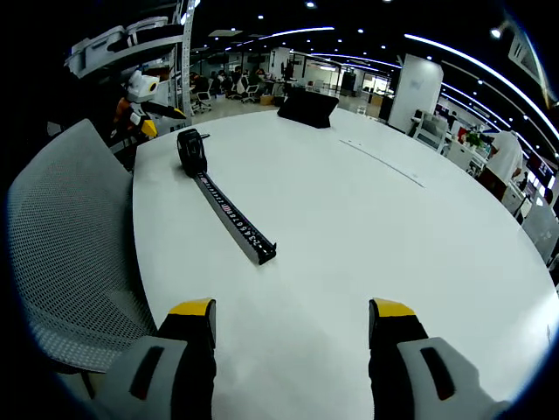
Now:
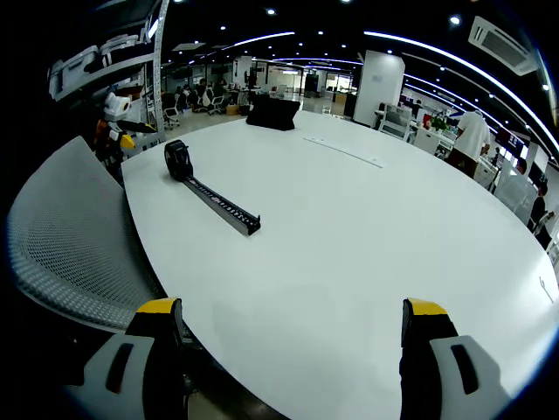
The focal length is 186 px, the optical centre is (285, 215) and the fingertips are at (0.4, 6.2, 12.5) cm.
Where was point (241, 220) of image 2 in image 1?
[252, 243]
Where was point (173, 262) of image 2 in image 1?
[166, 284]
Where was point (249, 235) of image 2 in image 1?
[260, 264]
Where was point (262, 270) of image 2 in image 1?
[269, 315]
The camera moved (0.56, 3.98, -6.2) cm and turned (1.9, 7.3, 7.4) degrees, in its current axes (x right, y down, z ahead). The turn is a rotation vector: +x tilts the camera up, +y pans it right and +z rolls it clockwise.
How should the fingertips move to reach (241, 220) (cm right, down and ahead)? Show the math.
Same point in image 1: (252, 243)
Lens distortion: small
Without the rotation = (252, 243) rotated by (-1.9, -7.3, -7.4) degrees = (231, 256)
Disparity in y = 256 - 220 = 36 px
Pixels from centre = 256 - 215 = 41 px
Depth = (focal length × move down - pixels from centre × move ahead) / disparity = (186 × 3.98 - 41 × (-6.2)) / 36 = (740.28 - (-254.2)) / 36 = 994.48 / 36 = 27.6 cm
Right of the camera ≈ -6.7 cm
Down from the camera ≈ 0.7 cm
Offset = (right, down, depth) - fingertips = (-6.7, 0.7, 27.6) - (0.4, 6.2, 12.5) = (-7.1, -5.5, 15.1) cm
Is that point where the fingertips would close? no
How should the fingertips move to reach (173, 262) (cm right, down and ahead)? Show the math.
Same point in image 1: (166, 284)
Lens distortion: too large to triangulate
Depth by eye ≈ 21.8 cm
Right of the camera ≈ -15.7 cm
Down from the camera ≈ 6.6 cm
Offset = (right, down, depth) - fingertips = (-15.7, 6.6, 21.8) - (0.4, 6.2, 12.5) = (-16.1, 0.4, 9.3) cm
Is that point where the fingertips would close? no
